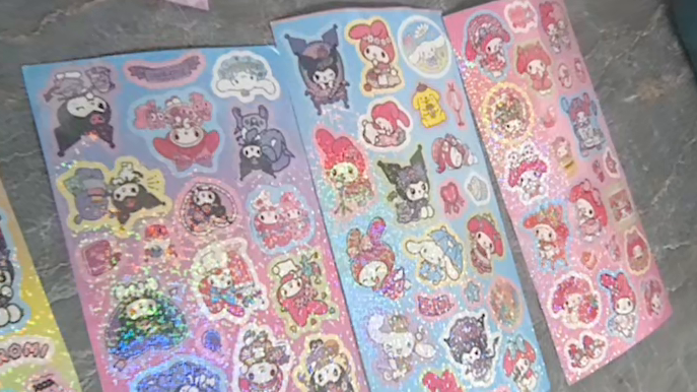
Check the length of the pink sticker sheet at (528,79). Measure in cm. 17cm
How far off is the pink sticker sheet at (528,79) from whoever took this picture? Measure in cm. 33cm
